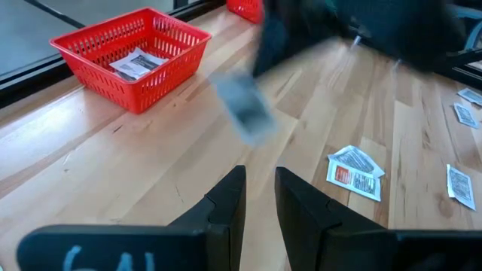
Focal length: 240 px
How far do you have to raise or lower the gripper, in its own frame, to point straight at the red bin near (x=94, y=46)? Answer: up: 6.0 centimeters
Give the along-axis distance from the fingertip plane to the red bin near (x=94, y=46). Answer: roughly 22.5 centimeters
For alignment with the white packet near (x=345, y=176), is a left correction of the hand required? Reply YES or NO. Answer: NO
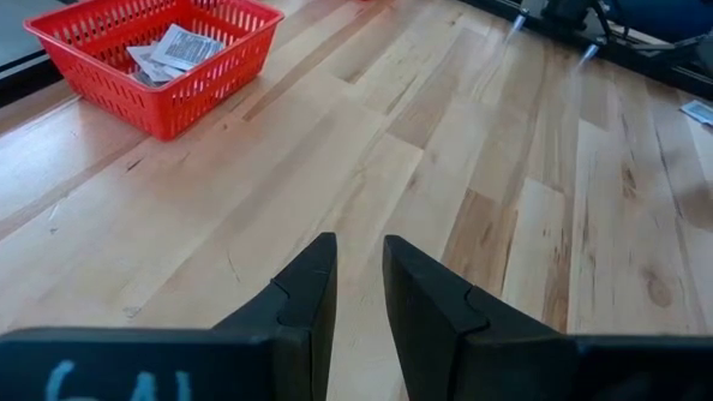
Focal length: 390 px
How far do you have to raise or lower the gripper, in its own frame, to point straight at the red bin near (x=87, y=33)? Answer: up: 6.7 centimeters
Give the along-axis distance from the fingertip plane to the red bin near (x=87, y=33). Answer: roughly 21.7 centimeters
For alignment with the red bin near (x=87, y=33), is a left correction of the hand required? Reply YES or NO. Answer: YES
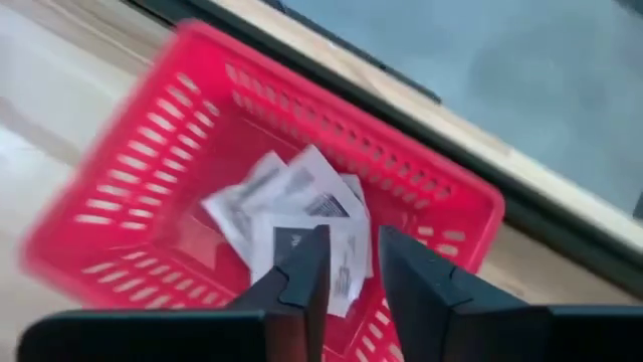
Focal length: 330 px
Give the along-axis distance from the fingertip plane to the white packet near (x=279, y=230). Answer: roughly 5.2 centimeters
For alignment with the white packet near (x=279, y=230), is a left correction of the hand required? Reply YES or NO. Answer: YES
